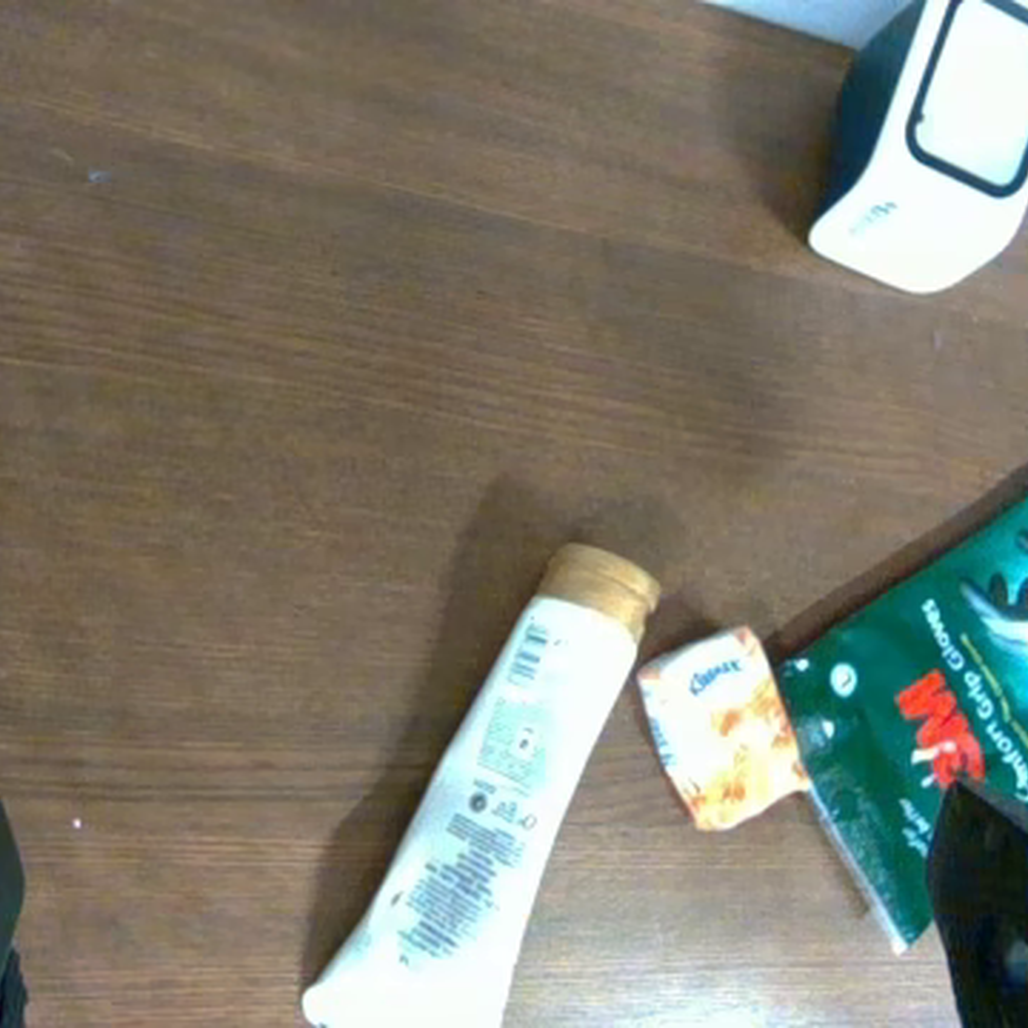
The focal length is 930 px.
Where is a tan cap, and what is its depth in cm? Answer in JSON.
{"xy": [595, 581], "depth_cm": 37.1}
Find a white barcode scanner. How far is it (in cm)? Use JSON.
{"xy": [949, 98], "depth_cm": 43.2}
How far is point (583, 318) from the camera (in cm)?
43.8
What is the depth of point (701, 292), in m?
0.461
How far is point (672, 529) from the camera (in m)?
0.435
